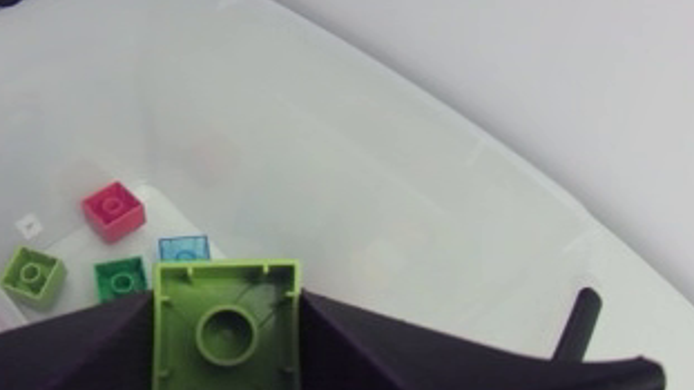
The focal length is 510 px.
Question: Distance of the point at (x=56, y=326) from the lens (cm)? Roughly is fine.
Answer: The camera is 7cm from the point at (x=56, y=326).

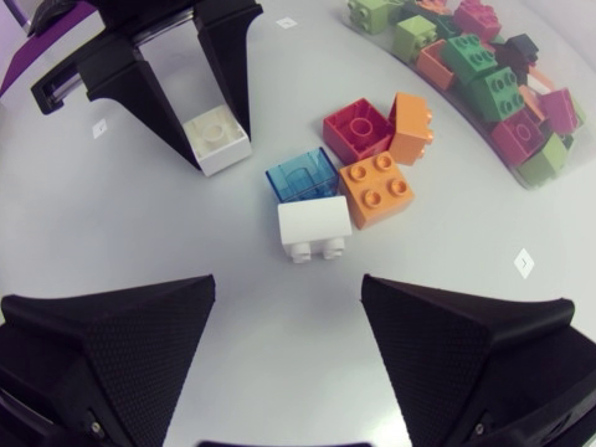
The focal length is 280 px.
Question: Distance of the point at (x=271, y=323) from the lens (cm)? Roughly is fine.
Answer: The camera is 14cm from the point at (x=271, y=323).

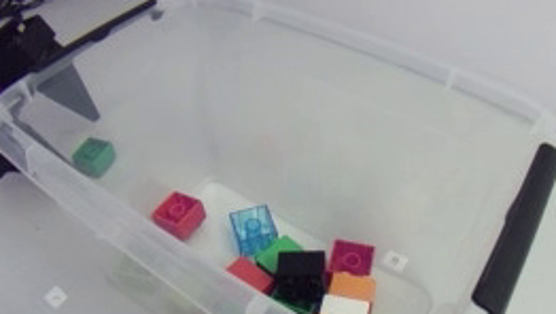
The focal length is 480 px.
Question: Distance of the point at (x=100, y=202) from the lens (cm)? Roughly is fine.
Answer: The camera is 19cm from the point at (x=100, y=202).

